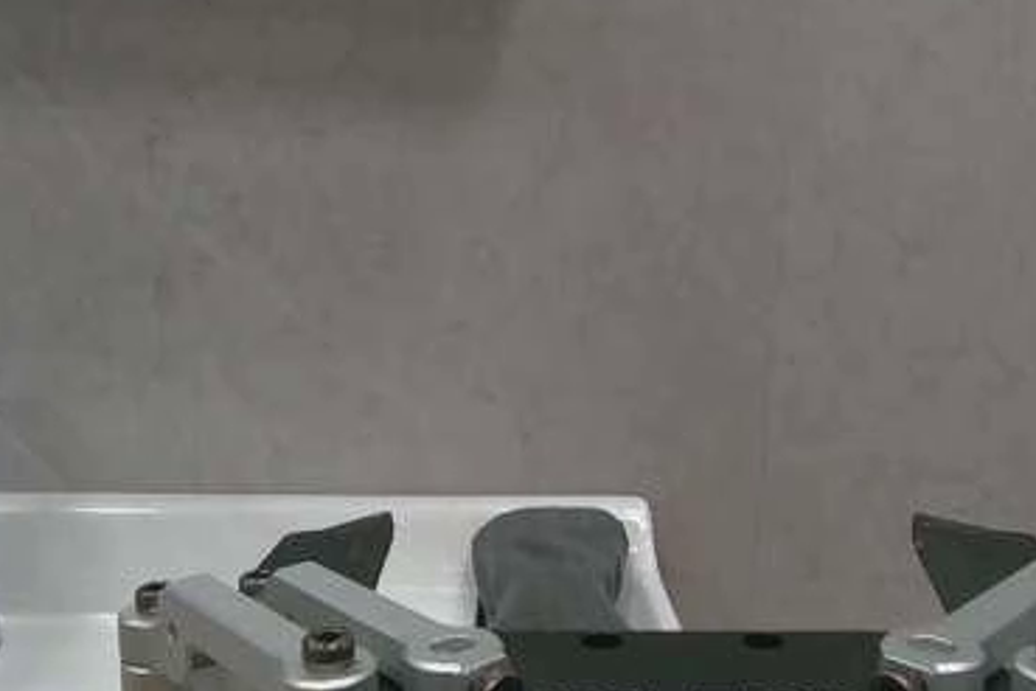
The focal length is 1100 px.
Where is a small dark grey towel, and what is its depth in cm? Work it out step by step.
Location: (548, 568)
Edges: (475, 570), (621, 570)
Apparent span = 621 - 475 = 146 px
True span ~ 8.3 cm
Distance from the camera = focal length * true span / apparent span = 1100 * 8.3 / 146 = 62.5 cm
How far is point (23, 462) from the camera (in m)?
0.644
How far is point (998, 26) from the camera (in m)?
0.687
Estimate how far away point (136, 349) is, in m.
0.643
